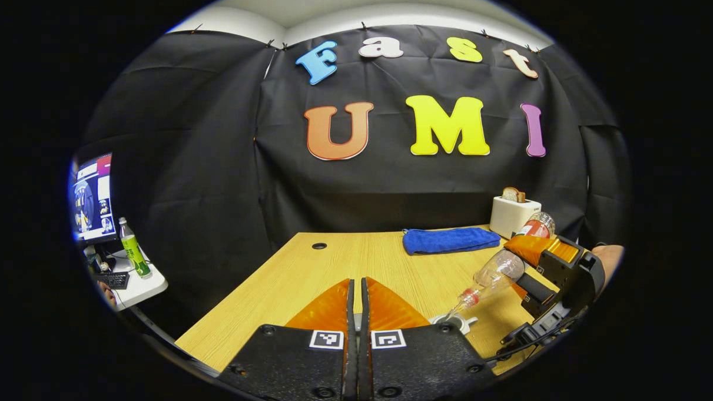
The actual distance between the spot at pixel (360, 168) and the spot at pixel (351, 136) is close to 161 mm.
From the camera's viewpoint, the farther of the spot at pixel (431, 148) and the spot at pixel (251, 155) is the spot at pixel (251, 155).
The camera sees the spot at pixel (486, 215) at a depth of 658 mm.
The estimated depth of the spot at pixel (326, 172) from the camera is 744 mm.
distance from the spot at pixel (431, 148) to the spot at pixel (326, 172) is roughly 431 mm
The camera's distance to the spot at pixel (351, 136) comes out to 728 mm.
